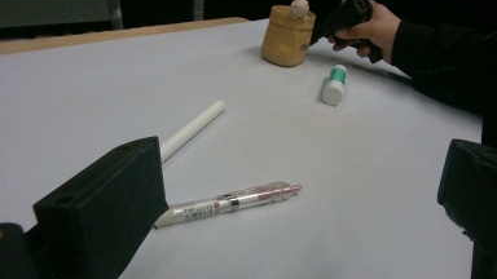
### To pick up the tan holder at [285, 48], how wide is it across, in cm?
6.9

